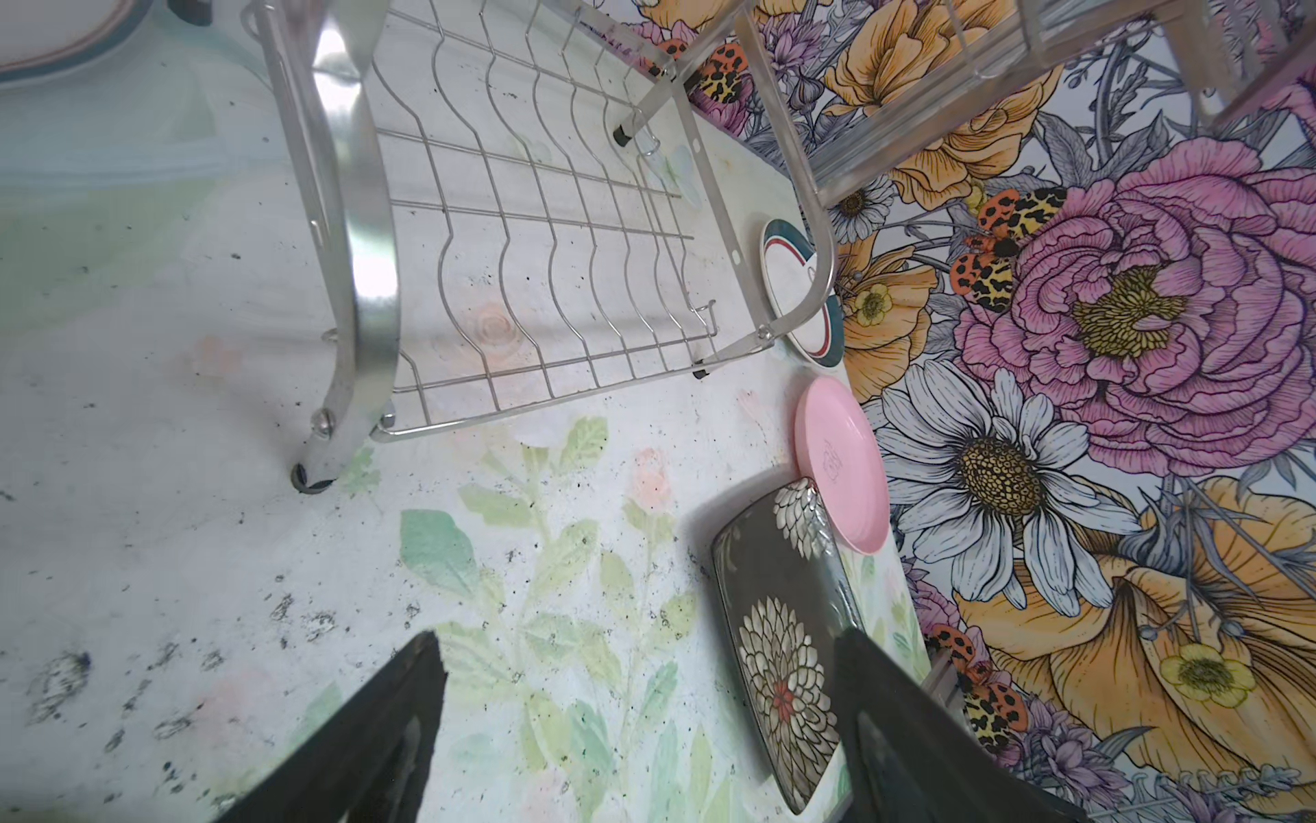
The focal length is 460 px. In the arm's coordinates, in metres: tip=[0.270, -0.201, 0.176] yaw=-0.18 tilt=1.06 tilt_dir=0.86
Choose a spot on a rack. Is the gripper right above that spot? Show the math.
Rack: pixel (533, 249)
Going straight down, the gripper lands at: (395, 627)
Gap right in the picture ≈ 0.051 m
Gap up in the picture ≈ 0.231 m
Picture right, in the arm's axes = (cos(yaw), sin(yaw)) = (cos(-0.18), sin(-0.18)) = (0.984, -0.179)
Picture up, in the arm's axes = (-sin(yaw), cos(yaw)) = (0.179, 0.984)
Move = gap right * picture right + gap up * picture up = 0.051 * (0.984, -0.179) + 0.231 * (0.179, 0.984) = (0.092, 0.218) m
New position = tip + move = (0.270, -0.201) + (0.092, 0.218) = (0.362, 0.017) m
Length of the move = sqrt(0.092^2 + 0.218^2) = 0.237 m
Lined up (within 0.02 m)? 0.237 >= 0.02, so no
